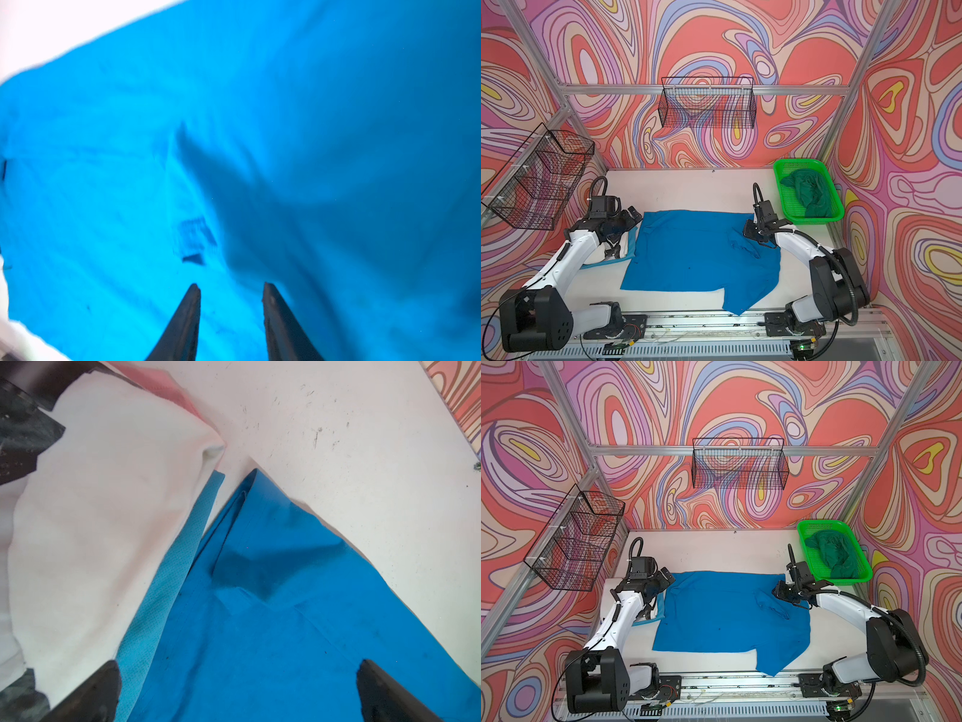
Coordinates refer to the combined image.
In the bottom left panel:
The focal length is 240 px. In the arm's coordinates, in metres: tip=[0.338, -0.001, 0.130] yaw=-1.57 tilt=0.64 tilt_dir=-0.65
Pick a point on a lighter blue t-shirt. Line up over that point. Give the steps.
Lighter blue t-shirt: at (159, 594)
Spot straight below the gripper: (176, 608)
Error right in the image: about -0.017 m
Error up in the image: about 0.016 m
Image right, in the arm's axes = (cos(yaw), sin(yaw)) = (cos(-1.57), sin(-1.57)) = (0.001, -1.000)
Image up, in the arm's axes = (-sin(yaw), cos(yaw)) = (1.000, 0.001)
Move = error right * image right + error up * image up = -0.017 * (0.001, -1.000) + 0.016 * (1.000, 0.001) = (0.016, 0.017) m
Target = tip + move = (0.338, -0.001) + (0.016, 0.017) = (0.354, 0.016) m
Distance to move = sqrt(0.016^2 + 0.017^2) = 0.023 m
Lined up before the move (within 0.02 m)? 0.023 >= 0.02, so no
